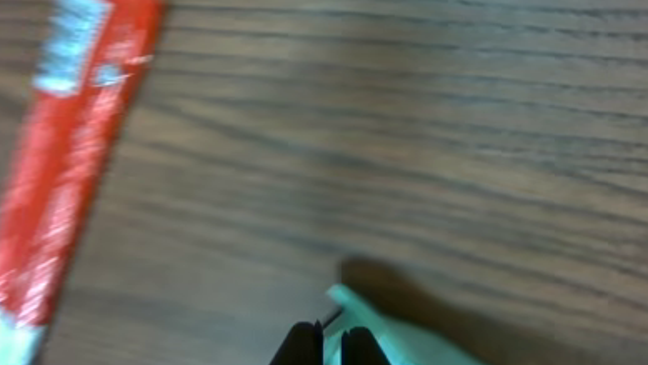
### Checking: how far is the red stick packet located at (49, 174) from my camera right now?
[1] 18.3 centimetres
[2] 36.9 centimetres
[1] 18.3 centimetres

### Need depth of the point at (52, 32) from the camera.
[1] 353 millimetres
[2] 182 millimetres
[2] 182 millimetres

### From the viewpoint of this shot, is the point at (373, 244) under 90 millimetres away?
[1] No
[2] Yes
[1] No

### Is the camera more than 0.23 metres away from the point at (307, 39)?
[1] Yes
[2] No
[2] No

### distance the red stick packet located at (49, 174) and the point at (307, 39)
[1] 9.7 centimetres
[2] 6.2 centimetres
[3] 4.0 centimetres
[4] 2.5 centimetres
[1] 9.7 centimetres

